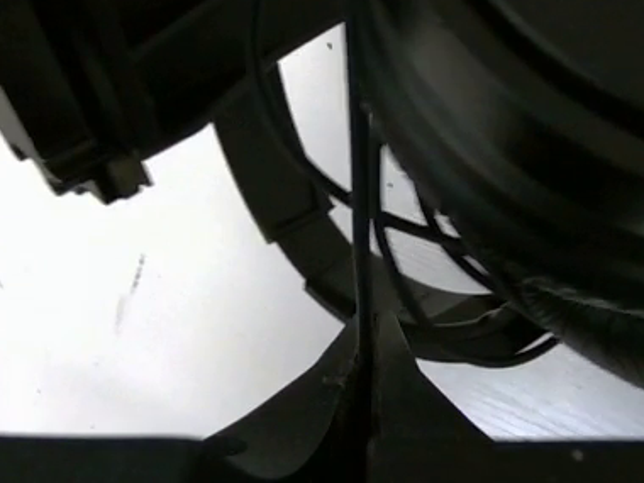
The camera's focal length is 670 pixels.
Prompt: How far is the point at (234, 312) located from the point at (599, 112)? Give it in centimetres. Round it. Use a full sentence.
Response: The 3D distance between the point at (234, 312) and the point at (599, 112) comes to 25cm.

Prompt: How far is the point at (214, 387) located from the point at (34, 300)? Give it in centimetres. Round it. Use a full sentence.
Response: The 3D distance between the point at (214, 387) and the point at (34, 300) comes to 16cm.

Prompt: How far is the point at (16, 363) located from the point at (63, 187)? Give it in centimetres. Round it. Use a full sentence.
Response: The 3D distance between the point at (16, 363) and the point at (63, 187) comes to 35cm.

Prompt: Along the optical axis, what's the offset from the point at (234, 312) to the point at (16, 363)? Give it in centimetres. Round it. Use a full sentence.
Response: Relative to the camera, the point at (16, 363) is deeper than the point at (234, 312) by 14cm.

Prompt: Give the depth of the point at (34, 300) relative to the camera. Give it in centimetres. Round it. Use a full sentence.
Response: The camera's distance to the point at (34, 300) comes out to 42cm.

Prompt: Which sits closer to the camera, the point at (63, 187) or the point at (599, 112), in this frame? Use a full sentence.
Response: When the point at (63, 187) and the point at (599, 112) are compared by distance to the camera, the closer is the point at (599, 112).

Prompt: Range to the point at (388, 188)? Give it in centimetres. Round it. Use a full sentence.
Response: The point at (388, 188) is at a depth of 25cm.

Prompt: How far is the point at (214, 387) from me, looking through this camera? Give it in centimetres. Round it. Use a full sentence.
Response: The point at (214, 387) sits 32cm from the camera.

